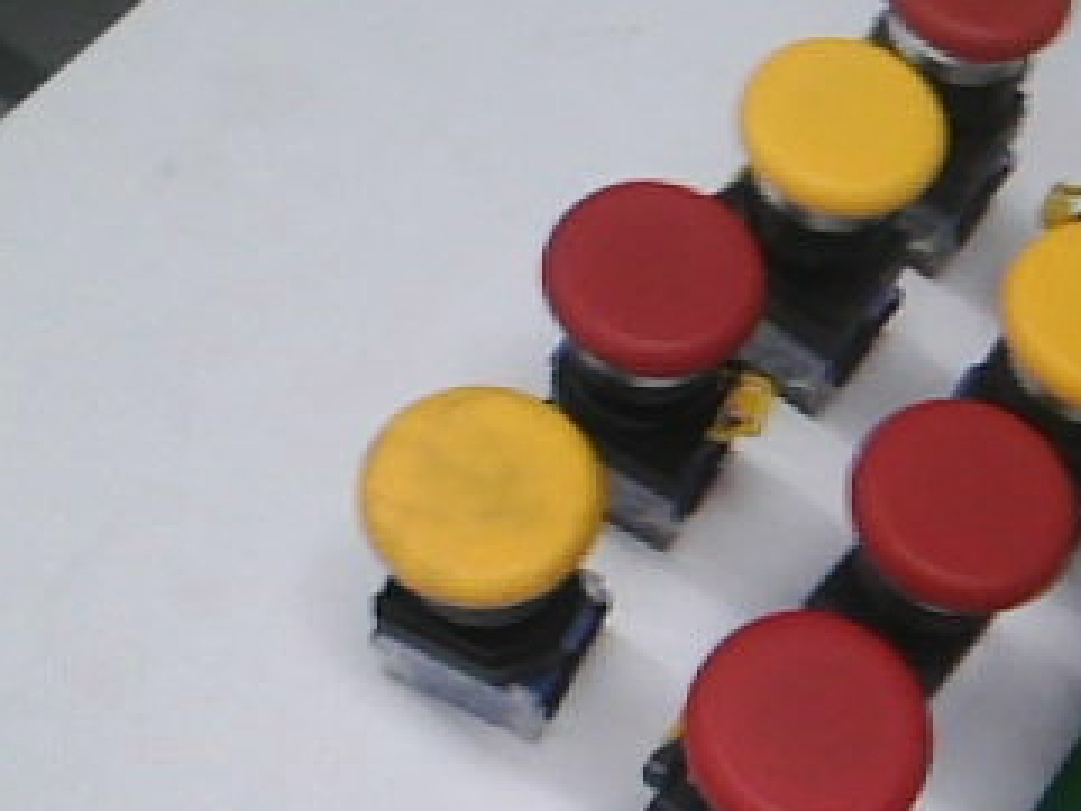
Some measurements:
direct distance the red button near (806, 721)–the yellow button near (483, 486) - 6.3 centimeters
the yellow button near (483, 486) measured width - 3.7 centimeters
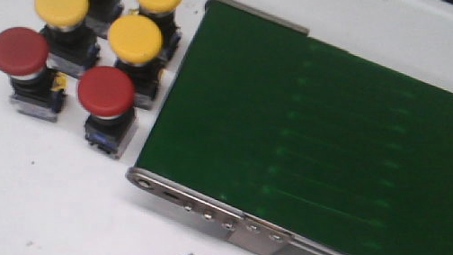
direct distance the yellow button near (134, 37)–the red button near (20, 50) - 7.7 centimeters
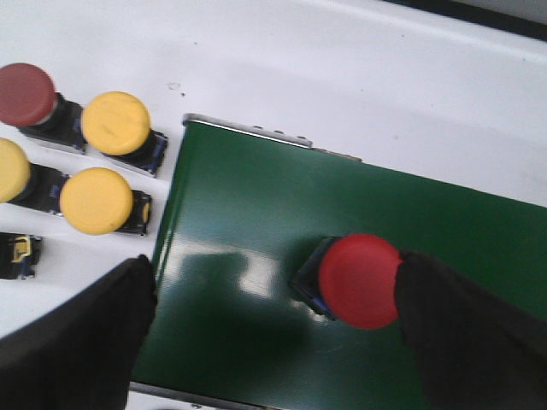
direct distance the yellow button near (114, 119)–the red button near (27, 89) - 5.1 centimeters
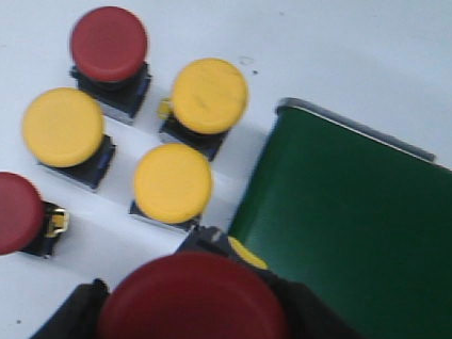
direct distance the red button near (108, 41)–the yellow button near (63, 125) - 4.7 centimeters
